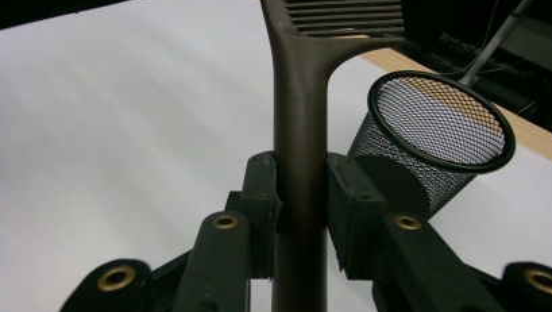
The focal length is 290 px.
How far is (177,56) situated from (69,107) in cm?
13.1

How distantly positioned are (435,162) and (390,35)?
9.6 cm

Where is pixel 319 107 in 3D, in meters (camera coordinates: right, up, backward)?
(0.012, 0.014, -0.082)

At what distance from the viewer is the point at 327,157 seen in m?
0.087

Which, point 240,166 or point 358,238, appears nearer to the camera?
point 358,238

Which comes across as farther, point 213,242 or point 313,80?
point 313,80

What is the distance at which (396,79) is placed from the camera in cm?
20.4

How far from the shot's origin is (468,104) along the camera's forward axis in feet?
0.662

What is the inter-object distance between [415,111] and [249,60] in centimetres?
21.5

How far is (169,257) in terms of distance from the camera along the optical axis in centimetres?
20.4

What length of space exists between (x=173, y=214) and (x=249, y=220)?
176 millimetres

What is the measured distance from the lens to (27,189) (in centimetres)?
22.4

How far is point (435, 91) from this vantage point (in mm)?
211

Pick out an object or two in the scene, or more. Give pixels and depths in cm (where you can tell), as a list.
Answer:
- mesh cup [429, 139]
- comb [300, 131]: 8.1 cm

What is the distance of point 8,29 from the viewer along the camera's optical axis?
0.348 metres

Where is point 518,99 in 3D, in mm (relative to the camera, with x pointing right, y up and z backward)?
(1270, 296, -1528)

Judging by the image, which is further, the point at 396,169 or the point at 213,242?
the point at 396,169

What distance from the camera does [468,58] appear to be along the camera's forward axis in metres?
1.664
